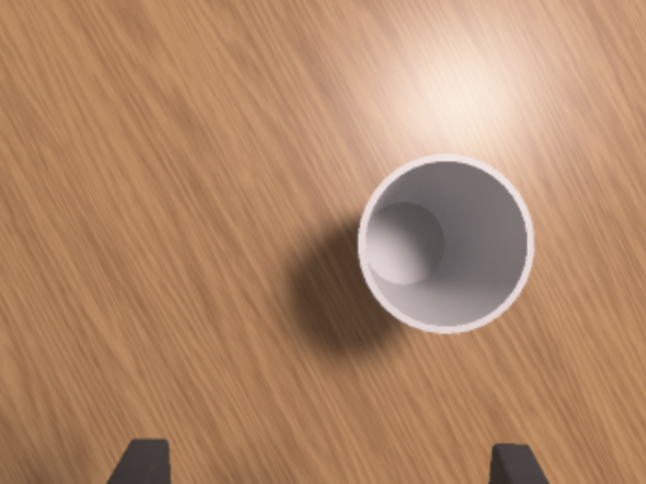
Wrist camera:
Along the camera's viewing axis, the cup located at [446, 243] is 34 centimeters out.
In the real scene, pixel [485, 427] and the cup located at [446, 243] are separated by 11 centimeters, point to point.
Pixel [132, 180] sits 34 centimeters from the camera.
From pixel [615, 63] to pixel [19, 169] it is 36 centimeters.
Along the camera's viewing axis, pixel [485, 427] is 35 centimeters out.
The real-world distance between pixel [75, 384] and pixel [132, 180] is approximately 12 centimeters.
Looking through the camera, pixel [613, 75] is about 36 centimeters away.
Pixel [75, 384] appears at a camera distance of 34 centimeters.
